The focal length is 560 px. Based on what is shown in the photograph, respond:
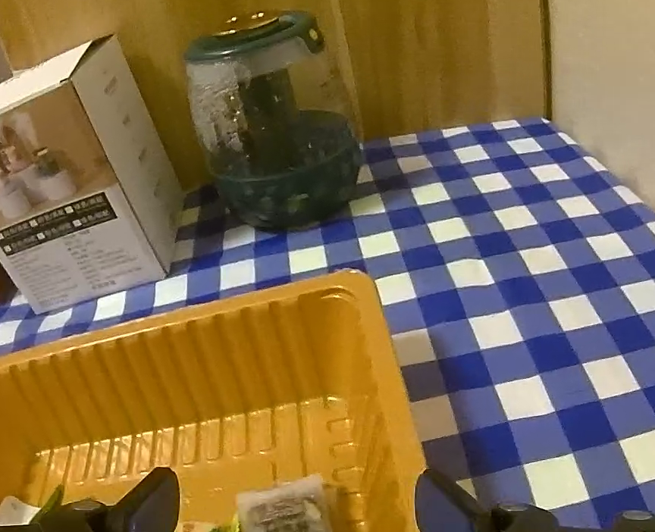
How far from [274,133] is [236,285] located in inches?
4.58

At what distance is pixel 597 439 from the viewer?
26.0 cm

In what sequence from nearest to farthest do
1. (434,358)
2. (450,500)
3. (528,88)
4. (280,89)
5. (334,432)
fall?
(450,500)
(334,432)
(434,358)
(280,89)
(528,88)

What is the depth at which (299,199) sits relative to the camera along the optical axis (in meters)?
0.44

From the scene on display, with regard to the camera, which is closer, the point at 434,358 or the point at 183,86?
the point at 434,358

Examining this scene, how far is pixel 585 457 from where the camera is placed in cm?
25.3

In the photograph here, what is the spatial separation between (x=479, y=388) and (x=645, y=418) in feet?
0.32

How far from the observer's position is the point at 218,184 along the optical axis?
44.9 cm

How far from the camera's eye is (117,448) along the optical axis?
31.4 centimetres

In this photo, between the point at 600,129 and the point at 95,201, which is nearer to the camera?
the point at 95,201

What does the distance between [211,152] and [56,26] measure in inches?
7.95

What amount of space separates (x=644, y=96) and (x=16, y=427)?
51.3 cm

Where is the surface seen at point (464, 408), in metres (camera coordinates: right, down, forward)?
(0.075, 0.076, 0.294)

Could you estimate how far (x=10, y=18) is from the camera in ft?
1.39

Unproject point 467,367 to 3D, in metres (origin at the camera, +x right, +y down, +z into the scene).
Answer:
(0.081, 0.057, 0.317)

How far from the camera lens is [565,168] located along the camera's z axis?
469mm

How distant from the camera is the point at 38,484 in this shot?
30.2cm

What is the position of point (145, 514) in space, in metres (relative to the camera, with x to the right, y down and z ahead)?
(-0.035, 0.047, 0.098)

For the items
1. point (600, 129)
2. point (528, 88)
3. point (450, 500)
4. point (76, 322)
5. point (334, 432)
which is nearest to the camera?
point (450, 500)

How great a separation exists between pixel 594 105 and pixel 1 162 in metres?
0.50

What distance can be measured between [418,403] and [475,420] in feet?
0.11

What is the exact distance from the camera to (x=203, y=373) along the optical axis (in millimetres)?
308

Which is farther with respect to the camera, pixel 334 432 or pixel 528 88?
pixel 528 88
